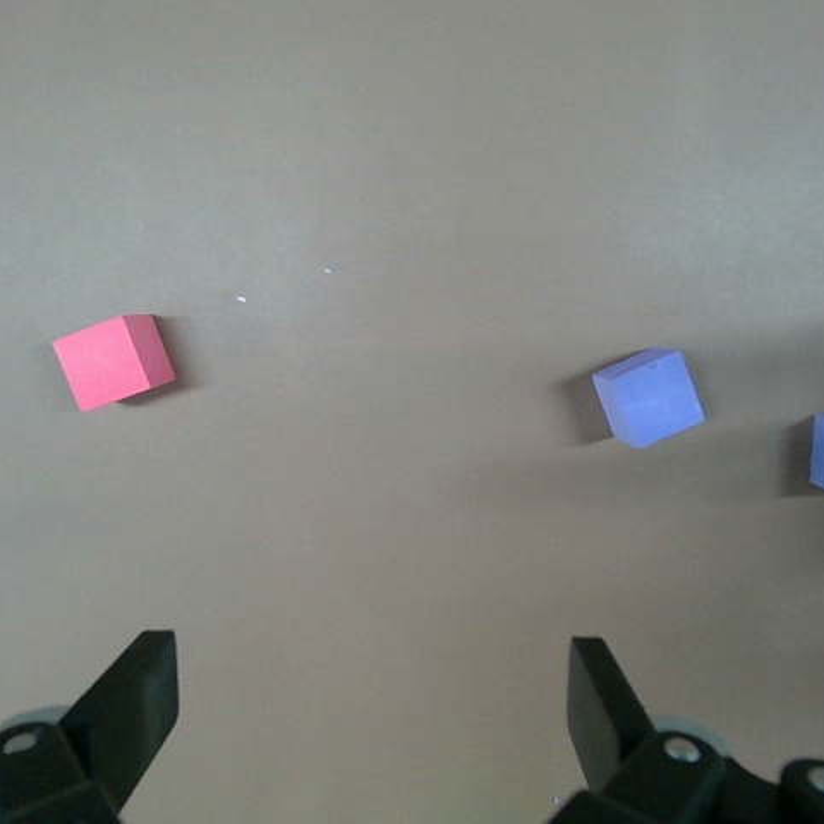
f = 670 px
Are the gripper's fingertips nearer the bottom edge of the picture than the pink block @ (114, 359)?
yes
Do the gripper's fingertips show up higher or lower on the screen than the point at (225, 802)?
higher
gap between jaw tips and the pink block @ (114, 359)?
16.8 inches
